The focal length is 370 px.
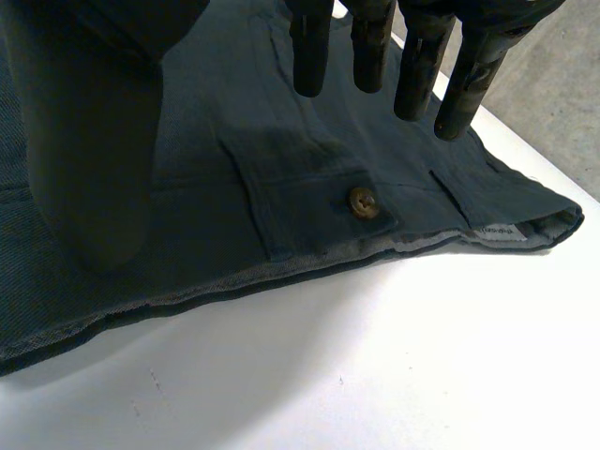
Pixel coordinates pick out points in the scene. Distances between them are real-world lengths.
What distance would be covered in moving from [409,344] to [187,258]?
0.103m

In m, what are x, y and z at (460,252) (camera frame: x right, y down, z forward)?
(0.107, 0.020, 0.240)

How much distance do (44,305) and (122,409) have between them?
0.035m

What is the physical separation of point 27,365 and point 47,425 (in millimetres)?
16

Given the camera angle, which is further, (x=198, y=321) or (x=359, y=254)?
(x=359, y=254)

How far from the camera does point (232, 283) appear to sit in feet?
0.447

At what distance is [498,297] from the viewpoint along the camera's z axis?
0.736 feet

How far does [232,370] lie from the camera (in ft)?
0.392

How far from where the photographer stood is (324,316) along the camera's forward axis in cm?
15.2

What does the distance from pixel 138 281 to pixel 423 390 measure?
0.118 meters

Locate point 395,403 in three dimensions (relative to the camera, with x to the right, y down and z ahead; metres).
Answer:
(0.037, 0.069, 0.139)

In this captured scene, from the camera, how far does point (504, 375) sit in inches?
7.02

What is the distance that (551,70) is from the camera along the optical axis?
596 mm

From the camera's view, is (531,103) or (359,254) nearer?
(359,254)

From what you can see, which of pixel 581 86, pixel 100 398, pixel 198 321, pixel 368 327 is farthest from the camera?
pixel 581 86

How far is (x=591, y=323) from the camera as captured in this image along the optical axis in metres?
0.259

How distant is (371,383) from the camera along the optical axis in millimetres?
140

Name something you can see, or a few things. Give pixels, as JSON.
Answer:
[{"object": "buttoned pocket", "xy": [309, 187]}]
